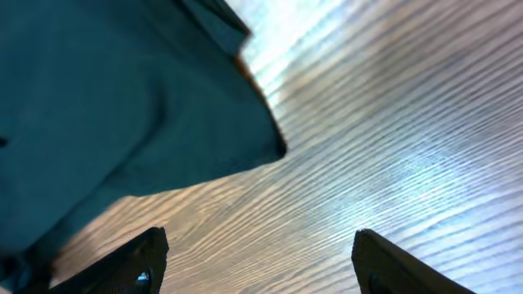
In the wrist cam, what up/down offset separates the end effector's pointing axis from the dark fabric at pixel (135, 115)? Up: 0.004 meters.
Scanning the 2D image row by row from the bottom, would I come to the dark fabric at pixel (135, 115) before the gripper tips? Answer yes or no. No.
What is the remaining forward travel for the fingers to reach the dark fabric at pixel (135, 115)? 0.134 meters.
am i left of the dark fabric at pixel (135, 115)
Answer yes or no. No.
